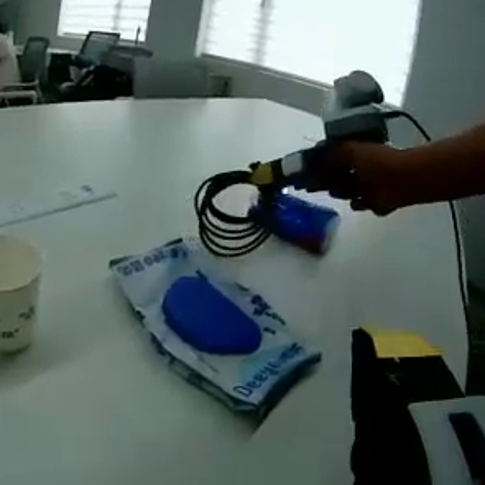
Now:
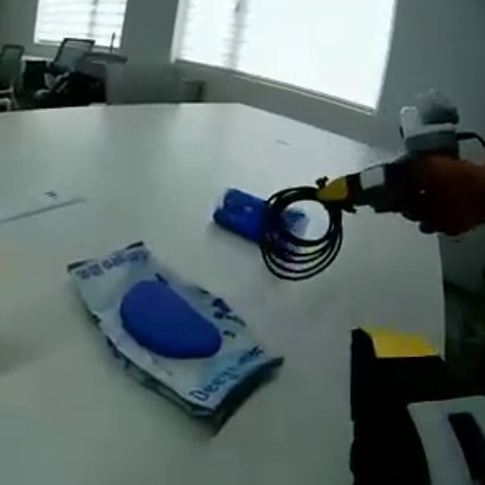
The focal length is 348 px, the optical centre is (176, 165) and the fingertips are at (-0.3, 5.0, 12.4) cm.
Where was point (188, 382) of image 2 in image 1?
[231, 378]
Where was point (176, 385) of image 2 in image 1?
[221, 381]
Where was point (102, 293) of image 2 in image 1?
[145, 289]
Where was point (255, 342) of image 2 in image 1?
[294, 339]
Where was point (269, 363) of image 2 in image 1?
[308, 359]
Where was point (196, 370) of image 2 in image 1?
[238, 366]
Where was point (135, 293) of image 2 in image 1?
[177, 289]
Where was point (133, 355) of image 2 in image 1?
[178, 352]
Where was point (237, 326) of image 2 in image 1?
[276, 323]
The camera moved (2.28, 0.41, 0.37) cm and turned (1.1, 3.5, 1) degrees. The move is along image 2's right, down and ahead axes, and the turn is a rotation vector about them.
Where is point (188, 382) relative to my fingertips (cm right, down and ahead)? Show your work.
Same point in image 1: (231, 378)
Lens distortion: too large to triangulate
Estimated depth ~ 23.7 cm
Right of the camera ~ 0.9 cm
Down from the camera ~ 17.1 cm
Offset = (right, down, depth) - fingertips = (0.9, 17.1, 23.7) - (-0.3, 5.0, 12.4) = (1.2, 12.1, 11.3) cm
Would the fingertips close on that exact spot? no
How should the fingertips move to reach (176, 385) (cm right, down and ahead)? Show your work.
Same point in image 1: (221, 381)
Lens distortion: too large to triangulate
Estimated depth ~ 23.4 cm
Right of the camera ~ 0.0 cm
Down from the camera ~ 17.2 cm
Offset = (right, down, depth) - fingertips = (0.0, 17.2, 23.4) - (-0.3, 5.0, 12.4) = (0.3, 12.2, 11.0) cm
Would the fingertips close on that exact spot? no
